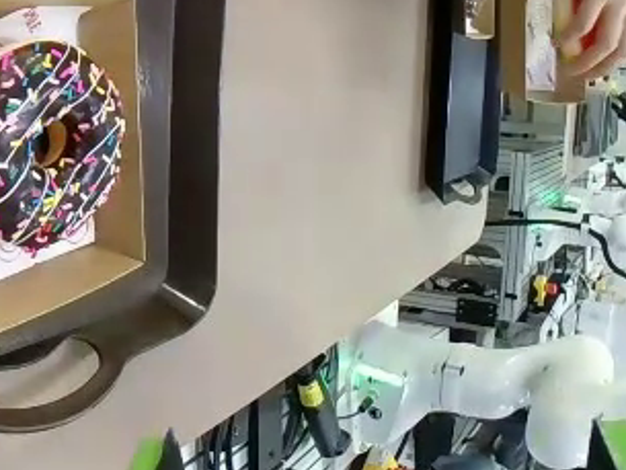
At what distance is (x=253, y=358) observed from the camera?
23.17 inches

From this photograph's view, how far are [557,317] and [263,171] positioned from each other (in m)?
2.630

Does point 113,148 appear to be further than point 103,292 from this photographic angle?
No

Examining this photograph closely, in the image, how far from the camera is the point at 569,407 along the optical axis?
986mm

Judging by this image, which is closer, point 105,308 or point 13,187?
point 13,187

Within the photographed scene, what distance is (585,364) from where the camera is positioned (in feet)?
3.339

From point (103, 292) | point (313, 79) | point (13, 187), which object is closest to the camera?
point (13, 187)

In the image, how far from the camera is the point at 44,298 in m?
0.343

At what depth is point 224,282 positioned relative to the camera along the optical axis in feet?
1.767

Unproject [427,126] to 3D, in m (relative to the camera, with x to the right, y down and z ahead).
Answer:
(0.139, -0.132, 0.889)

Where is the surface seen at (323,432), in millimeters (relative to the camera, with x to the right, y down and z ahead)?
(12, 275, 1014)

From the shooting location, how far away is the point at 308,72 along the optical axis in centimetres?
60.9

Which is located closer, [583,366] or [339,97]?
[339,97]

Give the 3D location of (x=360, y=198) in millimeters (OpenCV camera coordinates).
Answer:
(47, -37, 739)

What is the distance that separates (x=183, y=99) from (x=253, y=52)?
0.100 metres

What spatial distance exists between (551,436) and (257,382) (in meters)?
0.579

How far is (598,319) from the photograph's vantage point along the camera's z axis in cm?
278.4

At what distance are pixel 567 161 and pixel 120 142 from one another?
233.1 cm

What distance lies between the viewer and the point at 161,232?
0.463 m

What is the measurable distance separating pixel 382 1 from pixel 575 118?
192.4 cm

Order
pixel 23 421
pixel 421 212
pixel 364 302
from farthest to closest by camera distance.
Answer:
pixel 421 212
pixel 364 302
pixel 23 421

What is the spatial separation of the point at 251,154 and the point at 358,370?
25.53 inches

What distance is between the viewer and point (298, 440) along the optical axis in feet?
3.302
